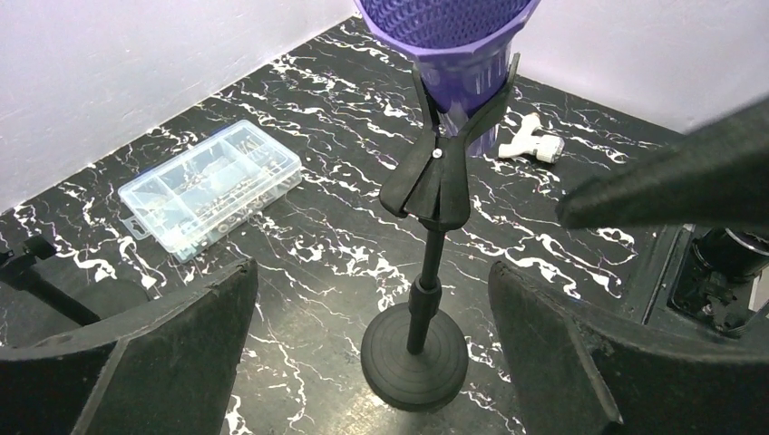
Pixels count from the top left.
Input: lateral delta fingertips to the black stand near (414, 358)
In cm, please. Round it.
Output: Best guess: 4 cm right.
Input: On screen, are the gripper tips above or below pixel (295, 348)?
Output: In the photo, the gripper tips are above pixel (295, 348).
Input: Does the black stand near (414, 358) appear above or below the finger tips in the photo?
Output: In the photo, the black stand near (414, 358) is below the finger tips.
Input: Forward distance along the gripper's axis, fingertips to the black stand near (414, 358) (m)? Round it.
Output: Roughly 0.06 m.
